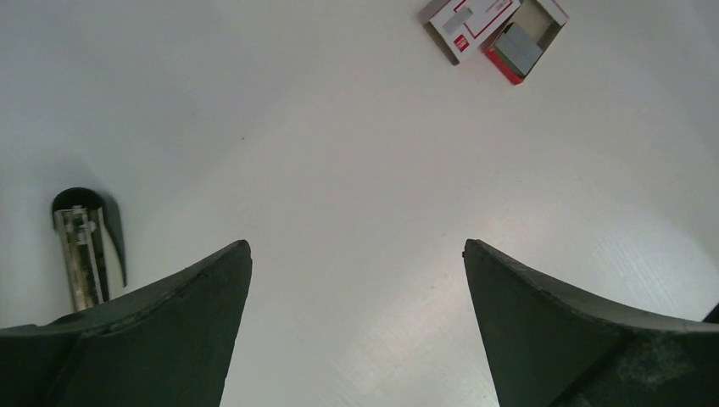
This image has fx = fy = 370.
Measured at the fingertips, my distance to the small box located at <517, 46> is 230 millimeters.
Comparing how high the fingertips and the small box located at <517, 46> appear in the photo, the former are lower.
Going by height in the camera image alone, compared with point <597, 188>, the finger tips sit lower.
